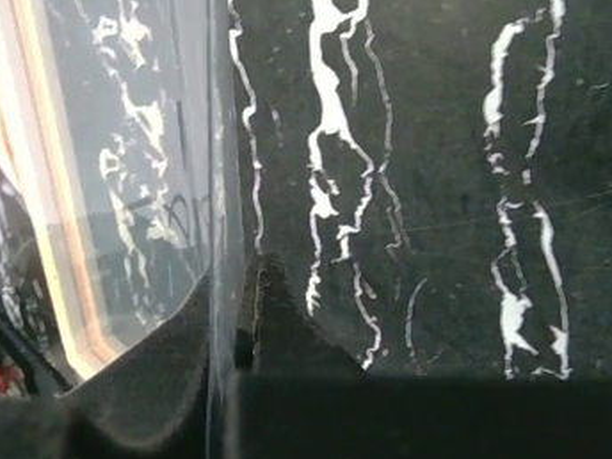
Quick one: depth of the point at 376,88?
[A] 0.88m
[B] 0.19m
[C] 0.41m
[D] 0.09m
B
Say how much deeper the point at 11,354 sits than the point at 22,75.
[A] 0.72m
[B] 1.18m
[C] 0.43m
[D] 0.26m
D
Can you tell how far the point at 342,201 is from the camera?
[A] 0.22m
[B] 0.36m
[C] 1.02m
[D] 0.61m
A
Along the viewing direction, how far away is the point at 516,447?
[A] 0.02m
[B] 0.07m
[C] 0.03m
C
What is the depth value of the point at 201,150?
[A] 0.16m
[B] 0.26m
B
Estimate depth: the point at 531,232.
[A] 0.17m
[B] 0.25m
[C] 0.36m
A
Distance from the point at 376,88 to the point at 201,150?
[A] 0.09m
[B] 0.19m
A
